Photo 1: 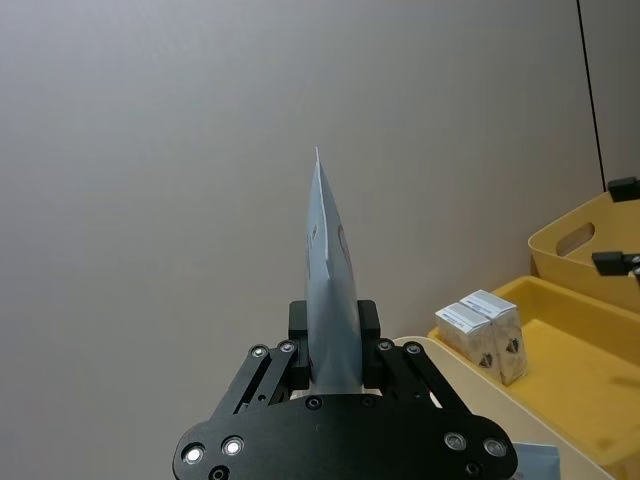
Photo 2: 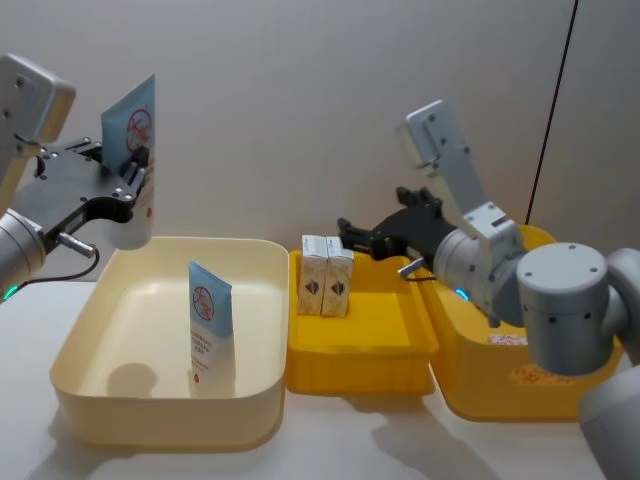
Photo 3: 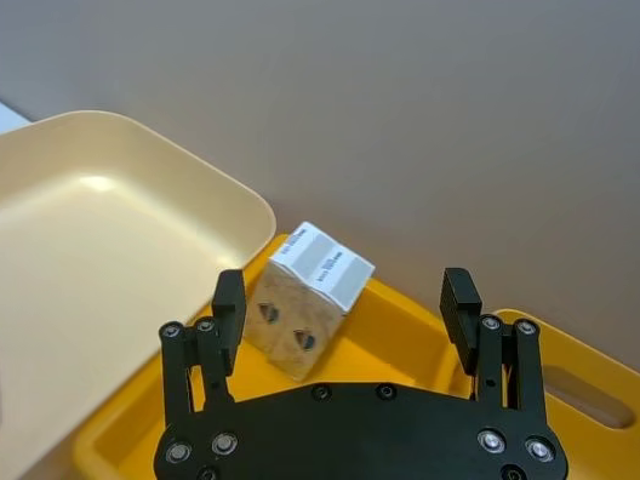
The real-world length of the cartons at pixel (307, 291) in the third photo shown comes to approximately 11.2 cm.
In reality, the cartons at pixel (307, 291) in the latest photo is 7.1 cm wide.
